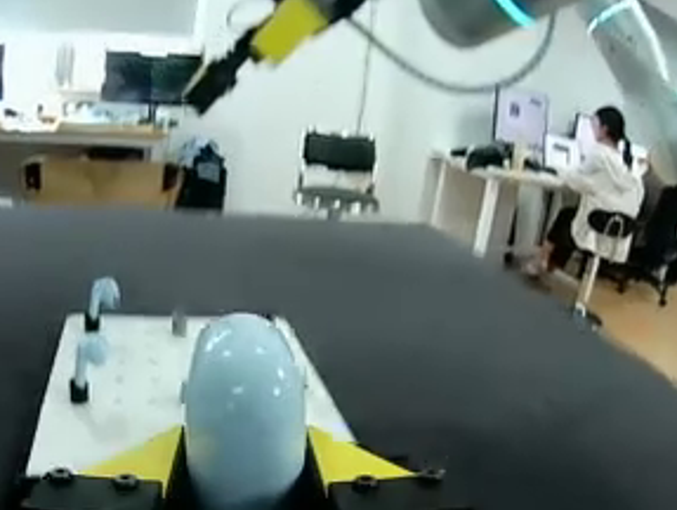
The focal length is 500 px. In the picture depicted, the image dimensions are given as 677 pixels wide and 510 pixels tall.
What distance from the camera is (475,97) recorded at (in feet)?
9.692

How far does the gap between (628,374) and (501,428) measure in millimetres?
179

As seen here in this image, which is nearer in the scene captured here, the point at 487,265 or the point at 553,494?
the point at 553,494

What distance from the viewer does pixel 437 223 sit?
9.904 feet

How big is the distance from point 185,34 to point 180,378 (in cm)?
267.4

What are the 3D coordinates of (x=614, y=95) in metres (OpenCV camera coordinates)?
(2.249, -1.208, 3.375)

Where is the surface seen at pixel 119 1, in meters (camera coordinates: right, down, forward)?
(-1.159, -1.420, 2.297)

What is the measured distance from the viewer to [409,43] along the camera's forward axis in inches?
108.49

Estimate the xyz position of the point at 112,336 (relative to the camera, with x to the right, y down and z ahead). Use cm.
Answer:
(-14.7, 5.5, 30.0)

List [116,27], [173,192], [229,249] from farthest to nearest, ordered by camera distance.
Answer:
[116,27]
[173,192]
[229,249]

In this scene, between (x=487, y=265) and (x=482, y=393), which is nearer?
(x=482, y=393)

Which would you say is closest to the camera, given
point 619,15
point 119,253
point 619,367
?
point 619,367

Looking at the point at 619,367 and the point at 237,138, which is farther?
the point at 237,138

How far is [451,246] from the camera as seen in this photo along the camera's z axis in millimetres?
694

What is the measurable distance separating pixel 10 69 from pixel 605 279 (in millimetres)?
4349

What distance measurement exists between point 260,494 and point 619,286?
3.953 m

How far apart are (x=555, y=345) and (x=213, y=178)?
222.5cm

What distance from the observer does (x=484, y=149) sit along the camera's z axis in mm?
2519

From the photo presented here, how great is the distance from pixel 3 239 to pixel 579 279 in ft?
10.614

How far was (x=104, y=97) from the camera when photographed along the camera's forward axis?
2270 mm

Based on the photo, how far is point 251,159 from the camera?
2.811m

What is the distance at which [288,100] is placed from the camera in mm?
2792

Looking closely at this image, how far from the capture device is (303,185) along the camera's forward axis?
7.241 feet
